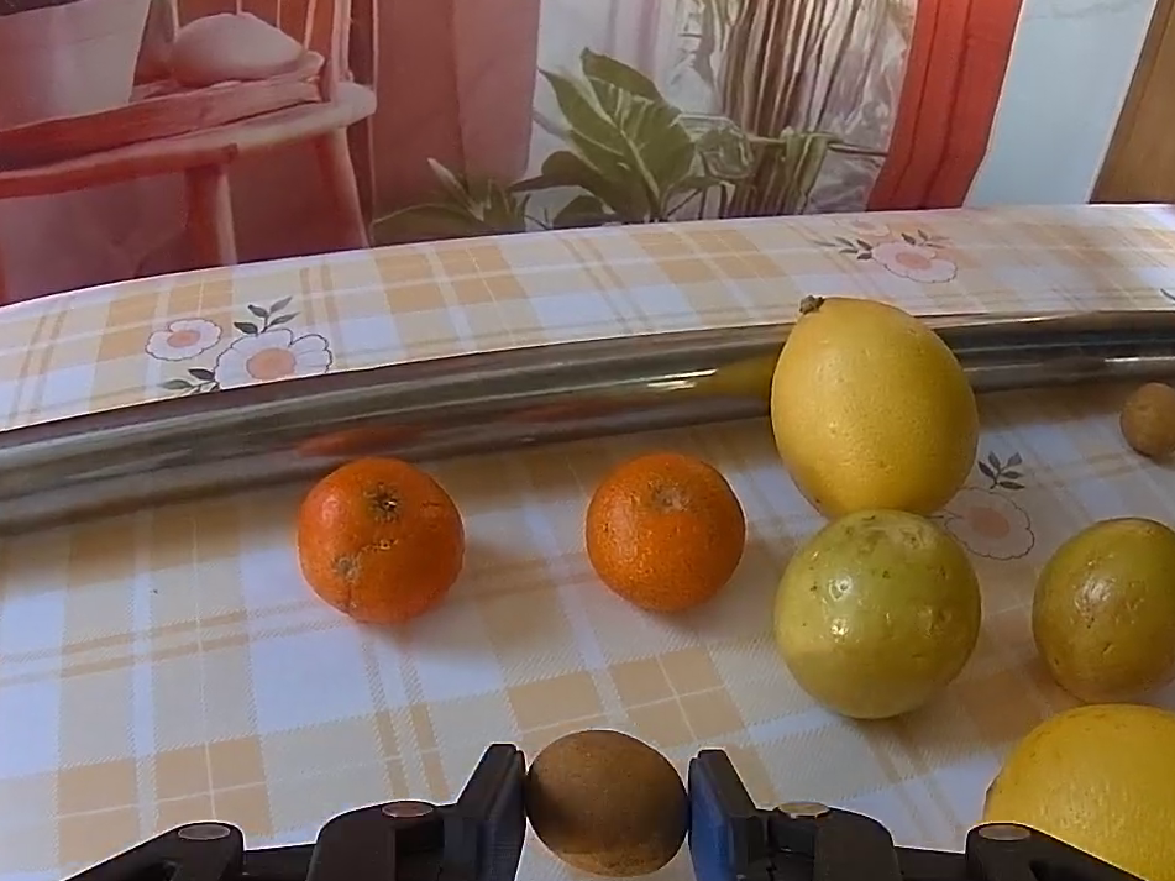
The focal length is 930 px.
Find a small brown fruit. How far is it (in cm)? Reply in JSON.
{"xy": [607, 802], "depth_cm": 13.5}
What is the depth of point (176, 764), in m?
0.180
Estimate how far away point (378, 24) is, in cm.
52.2
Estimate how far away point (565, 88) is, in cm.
59.0
